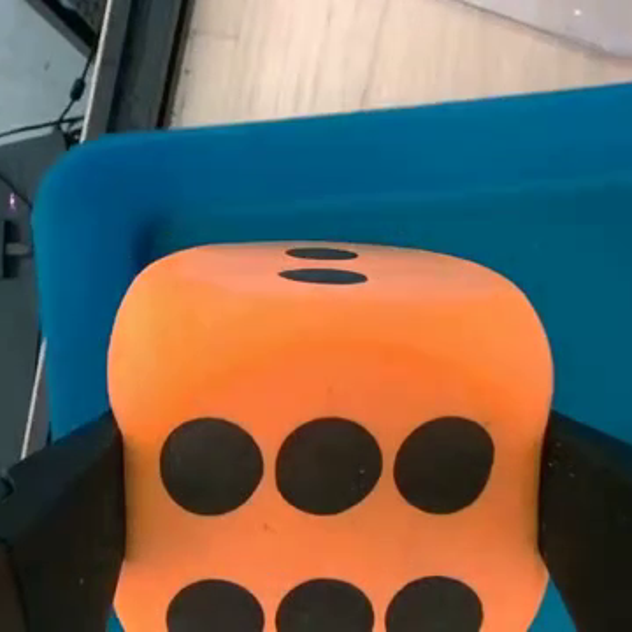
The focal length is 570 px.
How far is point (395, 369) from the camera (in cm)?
8.4
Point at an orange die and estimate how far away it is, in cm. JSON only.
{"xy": [330, 438], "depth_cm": 8.5}
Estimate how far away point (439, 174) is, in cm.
17.4
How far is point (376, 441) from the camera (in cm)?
8.5
